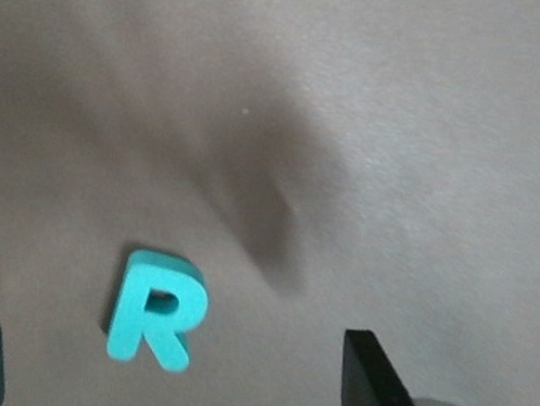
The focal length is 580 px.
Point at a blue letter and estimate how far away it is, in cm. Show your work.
Location: (164, 300)
Edges: (150, 346), (175, 257)
Span in pixels = sqrt((175 - 150)**2 + (346 - 257)**2) = 92 px
Physical span ~ 2.8 cm
Distance = focal length * physical span / span in pixels = 580 * 2.8 / 92 = 17.7 cm
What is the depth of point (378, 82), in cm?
15.6
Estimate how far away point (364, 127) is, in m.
0.16
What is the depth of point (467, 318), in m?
0.18
